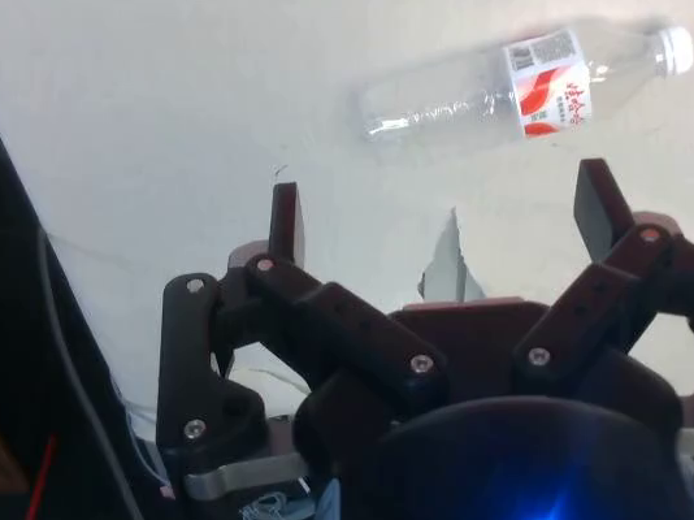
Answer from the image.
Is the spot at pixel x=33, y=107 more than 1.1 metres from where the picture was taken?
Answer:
no
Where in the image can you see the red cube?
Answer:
This image doesn't seem to have a red cube in it.
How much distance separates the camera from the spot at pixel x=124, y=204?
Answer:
0.696 metres
